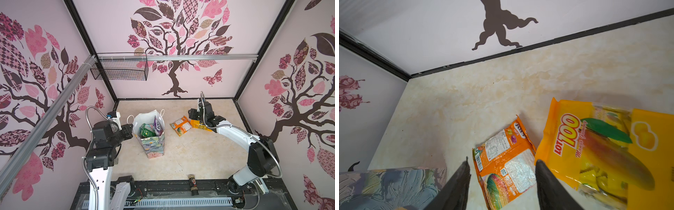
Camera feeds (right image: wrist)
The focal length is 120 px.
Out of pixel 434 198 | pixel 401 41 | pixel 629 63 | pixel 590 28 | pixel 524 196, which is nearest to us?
pixel 434 198

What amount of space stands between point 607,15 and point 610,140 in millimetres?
332

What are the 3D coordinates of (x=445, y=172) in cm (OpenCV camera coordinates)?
(-15.4, 18.5, 32.0)

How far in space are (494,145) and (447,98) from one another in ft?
0.90

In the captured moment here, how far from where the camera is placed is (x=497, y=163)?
0.828ft

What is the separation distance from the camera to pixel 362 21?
0.41 m

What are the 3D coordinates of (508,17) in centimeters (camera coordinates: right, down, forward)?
(2.1, -23.5, 35.9)

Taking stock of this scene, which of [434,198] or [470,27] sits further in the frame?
[470,27]

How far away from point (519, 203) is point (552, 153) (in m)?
0.13

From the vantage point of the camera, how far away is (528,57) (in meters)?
0.37

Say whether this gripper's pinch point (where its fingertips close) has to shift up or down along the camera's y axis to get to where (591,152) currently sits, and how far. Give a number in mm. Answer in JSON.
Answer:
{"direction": "down", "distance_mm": 24}

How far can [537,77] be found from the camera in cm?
33.2

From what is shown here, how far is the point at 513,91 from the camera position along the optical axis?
346 millimetres

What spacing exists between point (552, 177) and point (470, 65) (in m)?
0.46

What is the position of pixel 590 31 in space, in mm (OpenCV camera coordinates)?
(261, -187, 342)

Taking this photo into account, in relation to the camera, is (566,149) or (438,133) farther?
(438,133)

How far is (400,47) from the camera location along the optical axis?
0.50 m

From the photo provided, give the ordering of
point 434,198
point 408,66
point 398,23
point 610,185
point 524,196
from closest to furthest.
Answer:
1. point 434,198
2. point 610,185
3. point 524,196
4. point 398,23
5. point 408,66

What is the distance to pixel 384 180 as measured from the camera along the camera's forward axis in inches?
8.03

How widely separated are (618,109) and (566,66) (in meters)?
0.16

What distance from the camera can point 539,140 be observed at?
0.884 ft

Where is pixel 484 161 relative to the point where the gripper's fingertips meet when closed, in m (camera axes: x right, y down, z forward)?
(-0.038, 0.081, 0.176)

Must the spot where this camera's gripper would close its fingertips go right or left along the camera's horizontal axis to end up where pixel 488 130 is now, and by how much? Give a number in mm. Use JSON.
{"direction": "left", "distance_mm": 35}

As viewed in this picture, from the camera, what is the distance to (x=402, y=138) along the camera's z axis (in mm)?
454

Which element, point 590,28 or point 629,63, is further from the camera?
point 590,28

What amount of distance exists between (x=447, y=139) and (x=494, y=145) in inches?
7.10

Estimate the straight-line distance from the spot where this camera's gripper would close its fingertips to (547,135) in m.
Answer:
0.15
